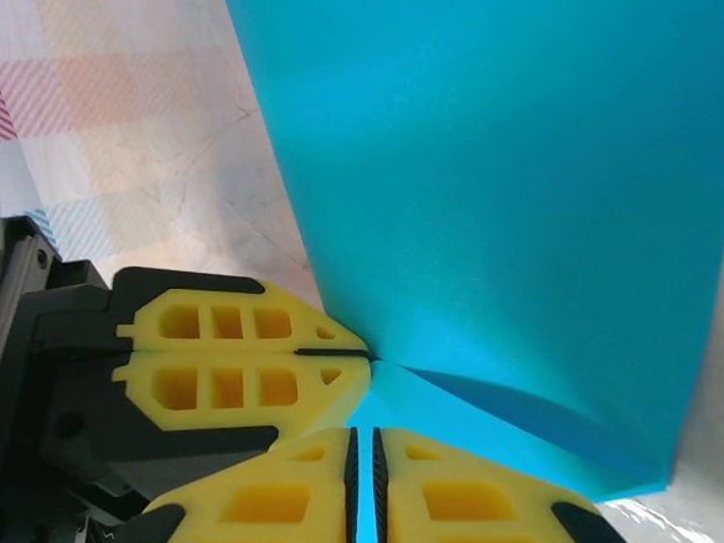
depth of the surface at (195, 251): 23 centimetres
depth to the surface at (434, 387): 13 centimetres
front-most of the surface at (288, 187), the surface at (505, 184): the surface at (505, 184)
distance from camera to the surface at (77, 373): 11 centimetres
